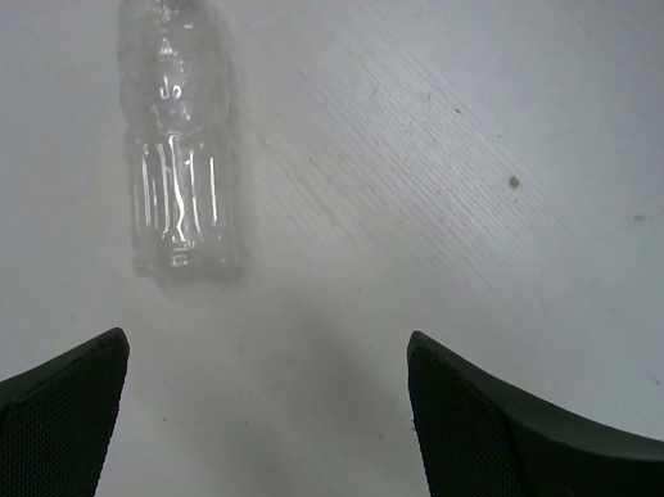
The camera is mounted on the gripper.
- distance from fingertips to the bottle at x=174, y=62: 26.3 cm
